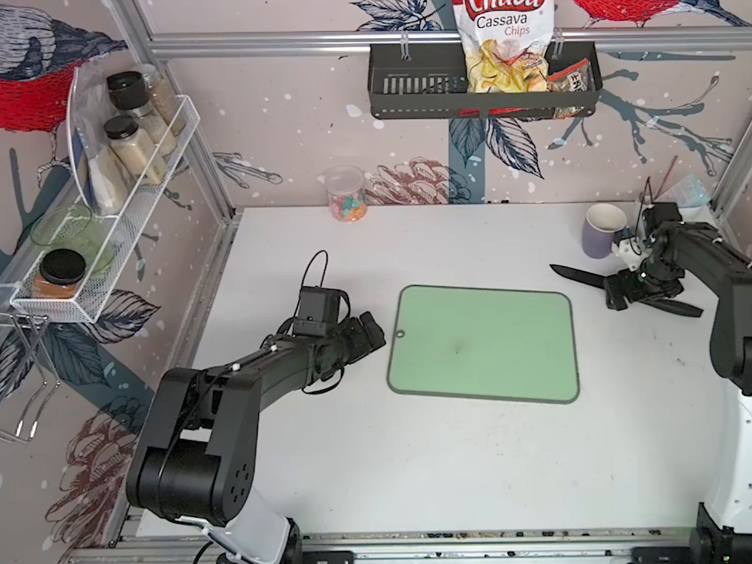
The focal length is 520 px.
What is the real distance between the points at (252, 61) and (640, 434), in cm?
98.3
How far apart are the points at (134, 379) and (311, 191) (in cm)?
53.0
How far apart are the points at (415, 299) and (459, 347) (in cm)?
14.6
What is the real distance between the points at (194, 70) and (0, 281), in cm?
52.5
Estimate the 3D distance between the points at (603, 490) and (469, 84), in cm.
70.9
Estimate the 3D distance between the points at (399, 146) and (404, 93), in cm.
23.2
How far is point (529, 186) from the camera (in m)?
1.240
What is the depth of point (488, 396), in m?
0.933
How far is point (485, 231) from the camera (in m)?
1.183
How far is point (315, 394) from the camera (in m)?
0.781
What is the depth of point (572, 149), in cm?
117.9
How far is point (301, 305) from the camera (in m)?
0.768
